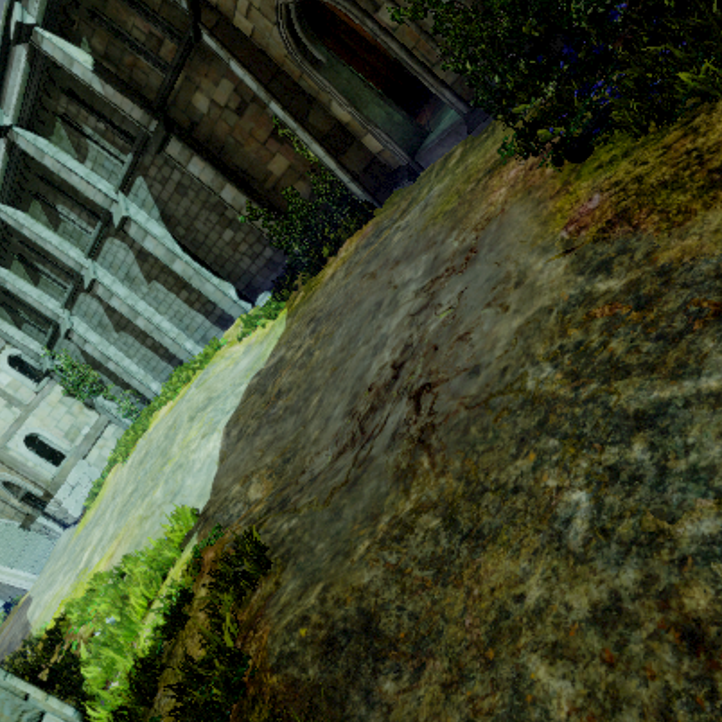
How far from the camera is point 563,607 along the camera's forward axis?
119 inches

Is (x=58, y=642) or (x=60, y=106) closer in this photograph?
(x=58, y=642)

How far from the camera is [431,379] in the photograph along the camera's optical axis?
5410 mm

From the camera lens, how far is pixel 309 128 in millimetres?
11500

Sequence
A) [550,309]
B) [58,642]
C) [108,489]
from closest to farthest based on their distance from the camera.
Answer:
[550,309]
[58,642]
[108,489]

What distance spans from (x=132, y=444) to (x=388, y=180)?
1392 centimetres

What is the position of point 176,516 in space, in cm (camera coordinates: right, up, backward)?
(-252, -207, -781)

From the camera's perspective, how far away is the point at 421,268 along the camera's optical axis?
24.5 ft

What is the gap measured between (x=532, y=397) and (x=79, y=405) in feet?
83.1

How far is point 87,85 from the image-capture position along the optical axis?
13.8 m

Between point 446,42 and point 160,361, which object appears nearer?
point 446,42

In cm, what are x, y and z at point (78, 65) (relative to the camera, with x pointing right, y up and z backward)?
(-742, 775, -1351)

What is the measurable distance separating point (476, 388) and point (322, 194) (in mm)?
10791

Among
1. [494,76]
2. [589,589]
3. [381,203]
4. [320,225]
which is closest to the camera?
[589,589]

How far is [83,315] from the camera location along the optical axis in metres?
21.7

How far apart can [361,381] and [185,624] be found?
3.05m

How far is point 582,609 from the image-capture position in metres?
2.94

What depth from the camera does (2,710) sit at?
5.08 m

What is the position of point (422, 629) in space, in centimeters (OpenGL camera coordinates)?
(33, -154, -365)

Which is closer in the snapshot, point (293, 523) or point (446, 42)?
point (293, 523)

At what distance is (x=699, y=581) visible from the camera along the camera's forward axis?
263 cm

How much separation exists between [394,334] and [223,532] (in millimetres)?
3019

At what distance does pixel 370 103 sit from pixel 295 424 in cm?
669
